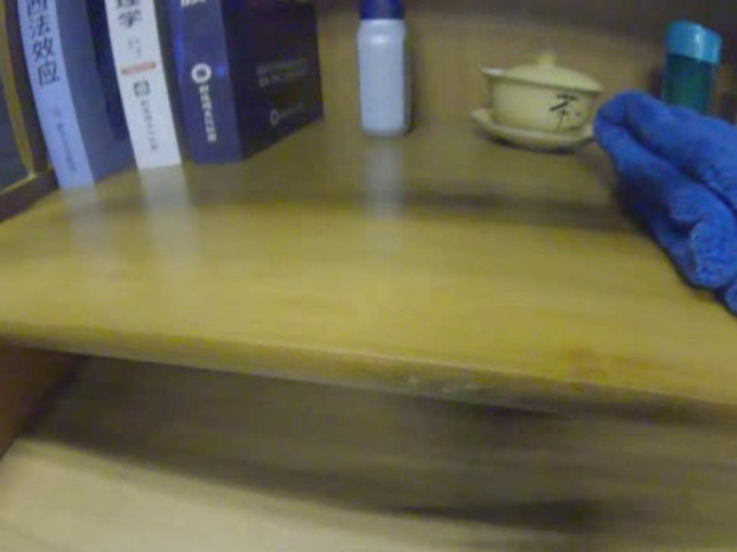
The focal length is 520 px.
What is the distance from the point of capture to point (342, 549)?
19.2 cm

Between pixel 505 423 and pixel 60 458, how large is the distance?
25.0cm

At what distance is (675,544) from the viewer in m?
0.180

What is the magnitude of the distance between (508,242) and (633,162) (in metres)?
0.086

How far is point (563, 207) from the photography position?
23.7 cm

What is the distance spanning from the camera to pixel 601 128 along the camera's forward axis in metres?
0.264

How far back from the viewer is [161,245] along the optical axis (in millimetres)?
208

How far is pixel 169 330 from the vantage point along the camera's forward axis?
14.9 cm

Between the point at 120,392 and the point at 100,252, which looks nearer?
the point at 100,252

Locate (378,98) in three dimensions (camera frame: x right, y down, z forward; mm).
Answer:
(7, -143, 344)

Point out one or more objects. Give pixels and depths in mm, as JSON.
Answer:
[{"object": "lidded teacup", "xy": [545, 100], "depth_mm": 304}, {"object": "countertop", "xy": [353, 284], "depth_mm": 169}, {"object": "white bottle", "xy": [383, 60], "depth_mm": 326}]

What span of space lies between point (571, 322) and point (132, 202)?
0.233 meters

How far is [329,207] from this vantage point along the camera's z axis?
0.773ft

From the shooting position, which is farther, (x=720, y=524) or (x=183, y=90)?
(x=183, y=90)

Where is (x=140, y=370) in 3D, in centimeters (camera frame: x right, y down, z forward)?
(-14.6, 6.2, 30.9)

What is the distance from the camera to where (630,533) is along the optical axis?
189 mm

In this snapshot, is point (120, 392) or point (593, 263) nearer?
point (593, 263)

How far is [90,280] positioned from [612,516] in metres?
0.254
